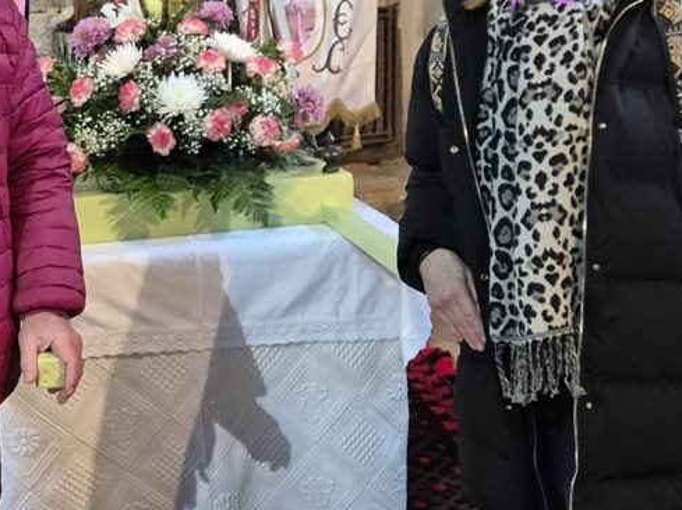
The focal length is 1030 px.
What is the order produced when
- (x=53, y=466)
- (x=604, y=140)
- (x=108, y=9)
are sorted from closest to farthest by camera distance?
(x=604, y=140), (x=53, y=466), (x=108, y=9)

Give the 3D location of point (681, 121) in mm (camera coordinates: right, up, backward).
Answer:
(514, 207, -1627)

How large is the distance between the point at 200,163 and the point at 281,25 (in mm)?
1017

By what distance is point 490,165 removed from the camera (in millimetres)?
1732

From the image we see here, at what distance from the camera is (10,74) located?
5.49ft

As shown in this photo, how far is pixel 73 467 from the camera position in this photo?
2.45 m

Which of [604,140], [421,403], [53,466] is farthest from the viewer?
[421,403]

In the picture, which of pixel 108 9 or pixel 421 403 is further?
pixel 421 403

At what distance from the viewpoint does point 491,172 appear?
68.3 inches

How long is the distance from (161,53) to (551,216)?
141cm

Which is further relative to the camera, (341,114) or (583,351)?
(341,114)

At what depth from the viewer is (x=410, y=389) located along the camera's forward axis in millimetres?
3894

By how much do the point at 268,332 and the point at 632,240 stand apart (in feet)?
3.77

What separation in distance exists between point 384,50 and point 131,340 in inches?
113

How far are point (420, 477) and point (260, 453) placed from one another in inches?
31.7

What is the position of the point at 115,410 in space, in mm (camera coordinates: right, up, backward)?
(-540, -367, -2463)

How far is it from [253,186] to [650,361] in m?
1.28

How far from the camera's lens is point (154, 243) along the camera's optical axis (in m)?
2.58

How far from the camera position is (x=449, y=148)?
5.86 ft

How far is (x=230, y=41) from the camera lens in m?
2.80

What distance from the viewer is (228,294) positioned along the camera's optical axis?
2522 mm

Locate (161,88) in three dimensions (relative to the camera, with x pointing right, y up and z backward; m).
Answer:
(-0.47, 0.43, -2.63)

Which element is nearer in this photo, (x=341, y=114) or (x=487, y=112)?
(x=487, y=112)
